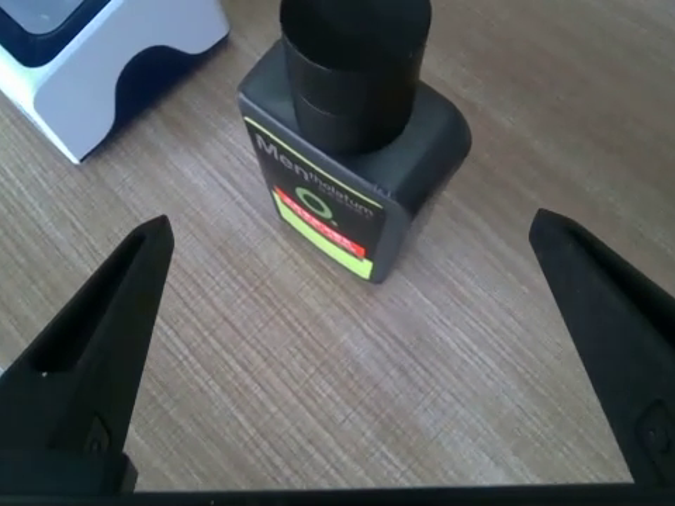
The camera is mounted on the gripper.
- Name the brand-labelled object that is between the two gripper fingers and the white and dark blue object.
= a black Mentholatum bottle
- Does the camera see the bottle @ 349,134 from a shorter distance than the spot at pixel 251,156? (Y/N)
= Y
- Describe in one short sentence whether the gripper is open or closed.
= The gripper is open.
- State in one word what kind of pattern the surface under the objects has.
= woodgrain
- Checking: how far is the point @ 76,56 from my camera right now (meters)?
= 0.191
